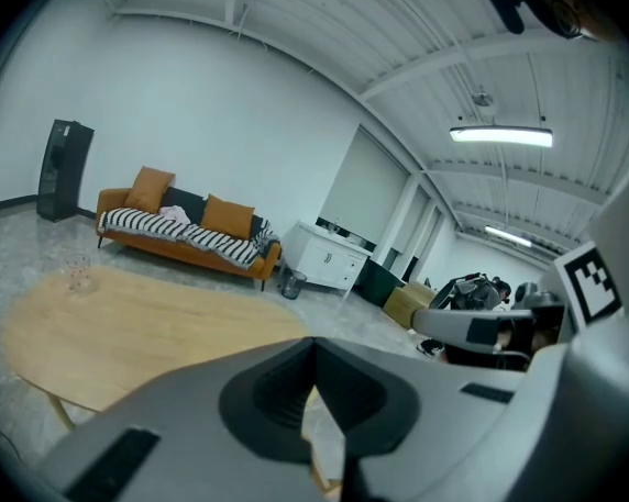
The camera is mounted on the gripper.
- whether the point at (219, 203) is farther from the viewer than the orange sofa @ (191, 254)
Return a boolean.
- true
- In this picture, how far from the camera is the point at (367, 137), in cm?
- 233.2 cm
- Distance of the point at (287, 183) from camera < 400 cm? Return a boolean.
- true
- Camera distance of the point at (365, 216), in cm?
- 283.5 cm
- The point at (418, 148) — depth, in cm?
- 244.0 cm
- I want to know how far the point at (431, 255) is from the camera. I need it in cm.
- 391.0 cm
